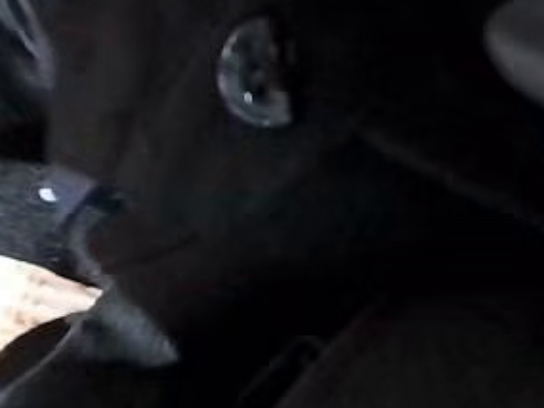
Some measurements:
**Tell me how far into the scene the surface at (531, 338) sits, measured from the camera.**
~8.5 centimeters

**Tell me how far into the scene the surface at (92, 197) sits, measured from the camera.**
~10.8 centimeters

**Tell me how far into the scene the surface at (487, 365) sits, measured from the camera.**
~8.2 centimeters

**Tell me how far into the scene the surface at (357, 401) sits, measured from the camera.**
~8.1 centimeters

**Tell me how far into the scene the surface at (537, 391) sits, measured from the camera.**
~7.9 centimeters

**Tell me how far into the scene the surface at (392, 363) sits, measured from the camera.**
~8.5 centimeters

